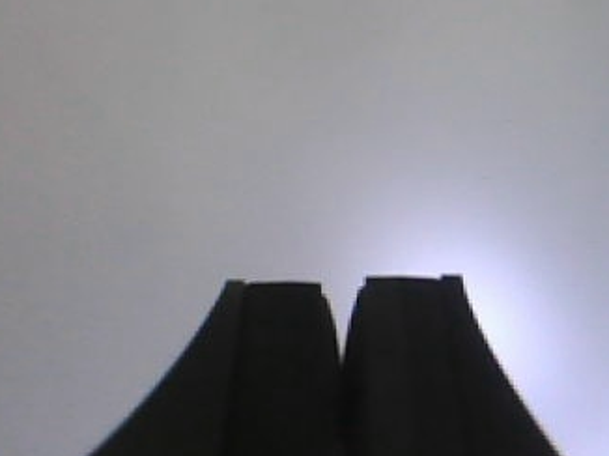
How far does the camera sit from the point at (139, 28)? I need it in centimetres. 35.6
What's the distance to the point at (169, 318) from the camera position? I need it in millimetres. 478
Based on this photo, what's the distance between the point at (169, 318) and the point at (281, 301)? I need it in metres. 0.383
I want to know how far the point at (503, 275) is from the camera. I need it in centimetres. 50.8
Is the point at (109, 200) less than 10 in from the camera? Nope
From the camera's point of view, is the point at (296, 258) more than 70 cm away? Nope
